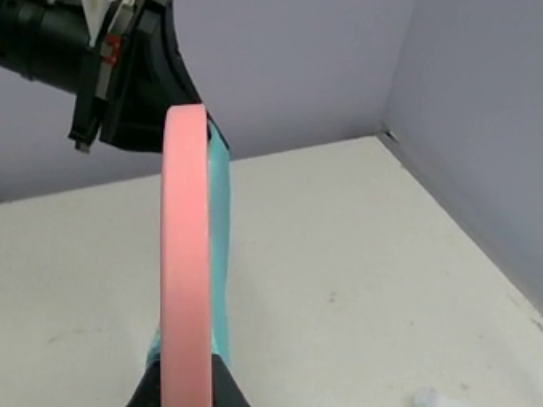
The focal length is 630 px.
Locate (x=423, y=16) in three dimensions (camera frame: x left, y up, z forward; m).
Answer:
(-0.227, 0.279, 1.021)

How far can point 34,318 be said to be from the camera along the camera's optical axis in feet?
2.34

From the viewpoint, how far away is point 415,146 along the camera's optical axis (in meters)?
1.08

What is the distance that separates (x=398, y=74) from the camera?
1.10m

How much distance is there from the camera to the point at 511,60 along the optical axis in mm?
878

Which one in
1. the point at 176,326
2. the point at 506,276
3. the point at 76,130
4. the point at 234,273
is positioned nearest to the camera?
the point at 176,326

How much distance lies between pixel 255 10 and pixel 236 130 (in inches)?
7.60

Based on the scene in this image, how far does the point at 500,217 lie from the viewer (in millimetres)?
929

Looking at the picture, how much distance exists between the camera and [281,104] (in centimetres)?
104.0

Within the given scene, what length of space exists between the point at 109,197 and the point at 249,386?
37.1 cm

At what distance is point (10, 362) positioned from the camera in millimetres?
660

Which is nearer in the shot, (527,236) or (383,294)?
(383,294)

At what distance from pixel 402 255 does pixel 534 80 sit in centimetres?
27.0

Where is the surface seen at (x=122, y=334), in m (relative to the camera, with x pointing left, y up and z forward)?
(0.174, -0.152, 0.712)

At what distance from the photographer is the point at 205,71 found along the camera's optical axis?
940 mm

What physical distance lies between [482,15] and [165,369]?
0.92 meters

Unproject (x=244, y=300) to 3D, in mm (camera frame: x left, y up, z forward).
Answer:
(35, -121, 778)

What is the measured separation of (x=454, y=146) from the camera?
1.00 metres

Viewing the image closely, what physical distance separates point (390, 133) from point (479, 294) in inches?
15.13

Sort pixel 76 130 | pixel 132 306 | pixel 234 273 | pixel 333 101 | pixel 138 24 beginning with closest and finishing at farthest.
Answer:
pixel 138 24 < pixel 76 130 < pixel 132 306 < pixel 234 273 < pixel 333 101

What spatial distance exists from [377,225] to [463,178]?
165mm

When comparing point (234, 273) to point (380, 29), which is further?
point (380, 29)

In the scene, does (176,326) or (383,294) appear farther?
(383,294)
